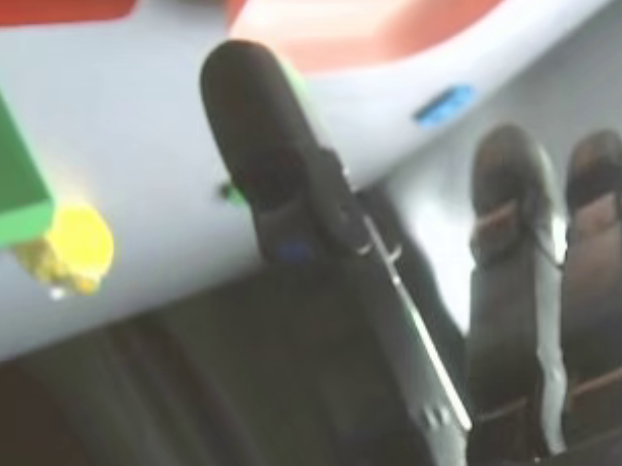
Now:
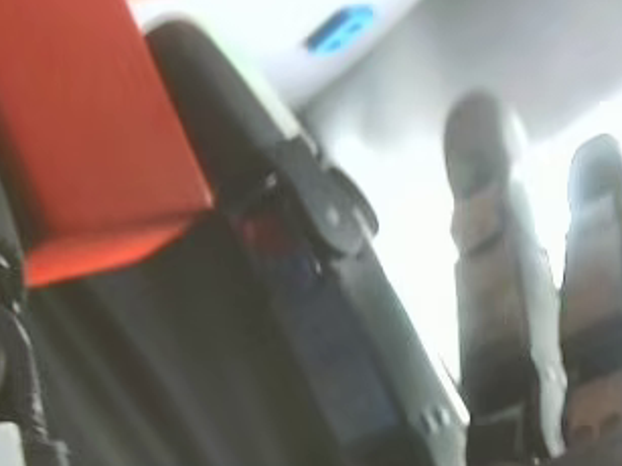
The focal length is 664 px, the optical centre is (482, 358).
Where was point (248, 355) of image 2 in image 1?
[312, 399]
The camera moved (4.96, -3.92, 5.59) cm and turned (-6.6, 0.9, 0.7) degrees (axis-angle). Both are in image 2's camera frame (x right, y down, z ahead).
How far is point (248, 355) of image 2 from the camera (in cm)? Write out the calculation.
Match in image 1: (312, 399)
Lens distortion: small
Without the rotation = (312, 399) rotated by (6.6, -0.9, -0.7) degrees = (301, 325)
Parallax in x = 301 − 248 = 53 px
Pixels from centre = 301 − 482 = -181 px
Depth = (focal length × move right − pixels from centre × move ahead) / parallax = (664 × 4.96 − (-181) × 5.59) / 53 = (3293.44 − (-1011.79)) / 53 = 4305.23 / 53 = 81.2 cm
